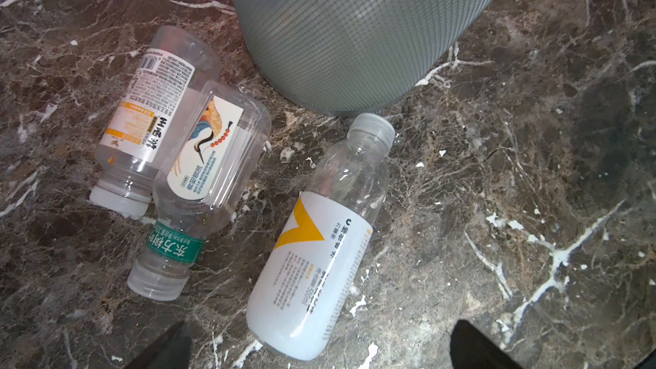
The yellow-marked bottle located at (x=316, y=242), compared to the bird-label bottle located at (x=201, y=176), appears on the right side in the image.
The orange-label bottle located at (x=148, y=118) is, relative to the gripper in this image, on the left.
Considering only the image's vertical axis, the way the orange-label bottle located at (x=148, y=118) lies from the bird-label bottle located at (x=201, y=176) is up.
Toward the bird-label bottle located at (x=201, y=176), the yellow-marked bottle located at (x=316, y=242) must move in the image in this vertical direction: up.
